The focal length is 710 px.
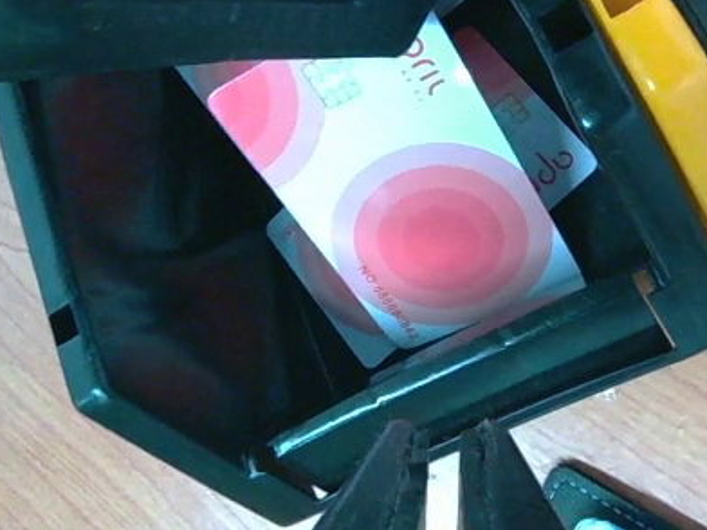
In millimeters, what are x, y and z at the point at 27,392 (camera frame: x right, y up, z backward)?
(-113, -44, -265)

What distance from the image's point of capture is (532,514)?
0.214ft

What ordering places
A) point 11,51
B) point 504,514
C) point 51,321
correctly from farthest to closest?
point 51,321 → point 11,51 → point 504,514

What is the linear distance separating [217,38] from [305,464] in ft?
0.300

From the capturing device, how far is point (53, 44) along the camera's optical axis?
0.297 ft

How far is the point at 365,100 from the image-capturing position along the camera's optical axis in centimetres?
14.3

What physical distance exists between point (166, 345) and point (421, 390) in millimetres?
52

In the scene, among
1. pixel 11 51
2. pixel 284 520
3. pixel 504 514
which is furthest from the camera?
pixel 284 520

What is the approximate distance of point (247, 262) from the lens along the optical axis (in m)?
0.186

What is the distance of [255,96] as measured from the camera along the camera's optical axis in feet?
0.488

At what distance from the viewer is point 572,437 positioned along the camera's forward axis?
17.8 centimetres

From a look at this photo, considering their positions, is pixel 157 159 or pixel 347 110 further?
pixel 157 159

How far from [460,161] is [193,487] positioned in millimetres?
138

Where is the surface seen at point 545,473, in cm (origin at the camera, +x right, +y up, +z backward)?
(4.9, -5.3, -18.0)

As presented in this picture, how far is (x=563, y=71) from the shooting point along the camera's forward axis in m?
0.108

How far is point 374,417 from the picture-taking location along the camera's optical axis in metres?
0.146

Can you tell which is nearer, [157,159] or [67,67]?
[67,67]

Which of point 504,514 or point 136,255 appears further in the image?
point 136,255

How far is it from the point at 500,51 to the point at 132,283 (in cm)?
10.2

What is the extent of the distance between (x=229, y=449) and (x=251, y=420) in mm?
11

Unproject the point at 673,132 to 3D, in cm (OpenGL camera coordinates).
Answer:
(4.8, 2.0, -10.1)

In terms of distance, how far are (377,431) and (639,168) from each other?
0.076m

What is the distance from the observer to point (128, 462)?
24.4 centimetres
